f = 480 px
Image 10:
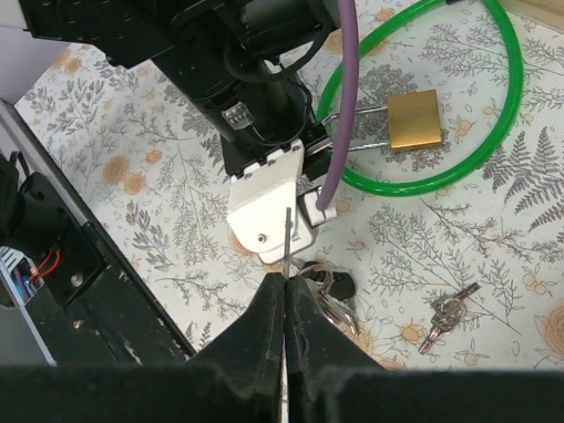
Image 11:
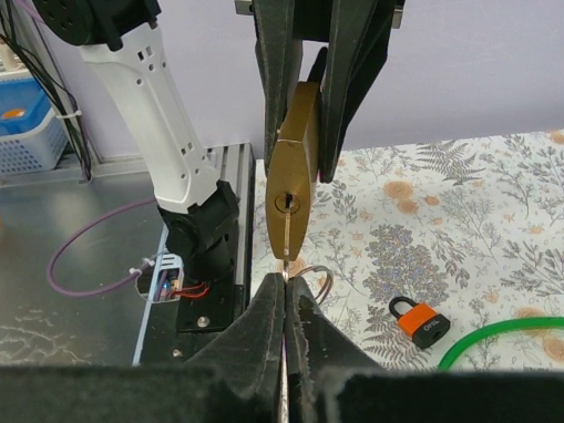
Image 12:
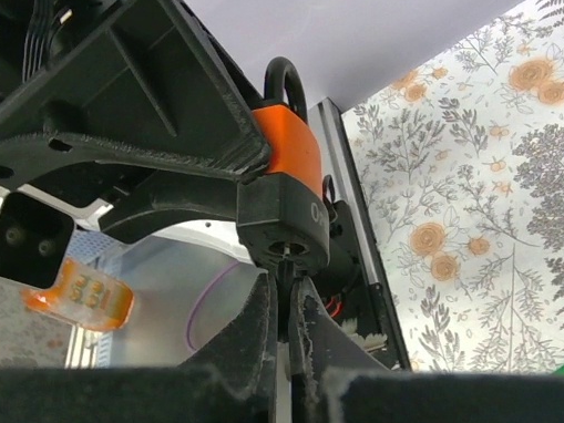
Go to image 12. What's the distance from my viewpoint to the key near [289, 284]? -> About 13.3 cm
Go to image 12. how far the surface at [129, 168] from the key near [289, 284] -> About 12.4 cm
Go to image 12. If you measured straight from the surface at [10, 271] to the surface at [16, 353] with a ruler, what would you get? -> About 210.6 cm
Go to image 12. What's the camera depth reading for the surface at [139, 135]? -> About 16.3 cm
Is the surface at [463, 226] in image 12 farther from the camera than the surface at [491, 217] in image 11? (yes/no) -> No
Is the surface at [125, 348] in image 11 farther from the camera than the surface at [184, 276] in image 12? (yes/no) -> No
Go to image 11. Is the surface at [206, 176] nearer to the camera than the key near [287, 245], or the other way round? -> The key near [287, 245]
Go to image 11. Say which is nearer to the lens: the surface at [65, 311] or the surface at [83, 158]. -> The surface at [65, 311]
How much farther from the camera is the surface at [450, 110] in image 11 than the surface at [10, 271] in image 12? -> 62.5 cm
